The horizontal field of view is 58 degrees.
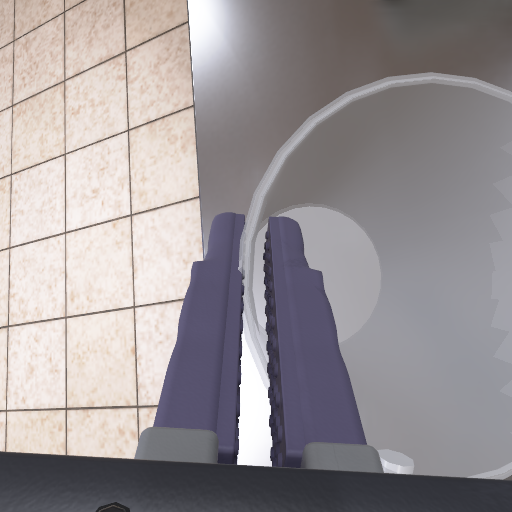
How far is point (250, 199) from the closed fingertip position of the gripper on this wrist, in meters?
0.210

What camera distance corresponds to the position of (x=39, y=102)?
199.0 cm

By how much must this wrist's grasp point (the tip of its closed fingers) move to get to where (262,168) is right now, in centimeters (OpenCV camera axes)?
(0.6, -6.3, 20.5)

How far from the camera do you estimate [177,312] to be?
150.0cm

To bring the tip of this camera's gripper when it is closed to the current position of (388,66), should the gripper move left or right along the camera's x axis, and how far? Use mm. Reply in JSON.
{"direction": "right", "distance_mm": 96}

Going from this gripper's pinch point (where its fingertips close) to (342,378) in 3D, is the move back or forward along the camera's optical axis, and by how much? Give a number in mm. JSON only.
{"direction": "back", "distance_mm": 76}

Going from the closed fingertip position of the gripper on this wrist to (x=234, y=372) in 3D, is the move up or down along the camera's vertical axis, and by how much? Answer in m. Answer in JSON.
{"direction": "down", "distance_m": 0.030}

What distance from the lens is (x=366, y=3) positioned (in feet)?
1.149

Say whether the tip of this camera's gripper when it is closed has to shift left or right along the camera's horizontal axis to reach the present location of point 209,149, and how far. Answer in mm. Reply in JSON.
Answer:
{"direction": "left", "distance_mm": 40}

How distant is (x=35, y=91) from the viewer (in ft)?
6.607

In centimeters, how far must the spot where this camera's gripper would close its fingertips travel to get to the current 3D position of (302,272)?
4.4

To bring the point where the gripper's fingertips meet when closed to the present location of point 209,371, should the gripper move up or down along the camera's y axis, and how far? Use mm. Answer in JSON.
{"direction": "down", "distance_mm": 30}

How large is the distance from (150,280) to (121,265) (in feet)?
0.482

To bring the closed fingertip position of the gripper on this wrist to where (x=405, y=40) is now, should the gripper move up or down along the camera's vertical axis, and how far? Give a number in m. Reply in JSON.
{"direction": "up", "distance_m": 0.147}

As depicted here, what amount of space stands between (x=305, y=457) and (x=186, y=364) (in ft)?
0.097

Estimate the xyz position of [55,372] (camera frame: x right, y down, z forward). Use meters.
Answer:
(-0.744, 0.432, 1.721)

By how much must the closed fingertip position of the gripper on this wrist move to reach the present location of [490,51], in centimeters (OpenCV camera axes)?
(15.4, -12.7, 13.6)

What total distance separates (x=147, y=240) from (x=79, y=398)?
0.616m

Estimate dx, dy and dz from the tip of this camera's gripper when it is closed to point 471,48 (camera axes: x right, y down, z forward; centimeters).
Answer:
(14.4, -13.1, 14.2)

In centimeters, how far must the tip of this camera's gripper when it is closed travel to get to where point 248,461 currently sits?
23.8
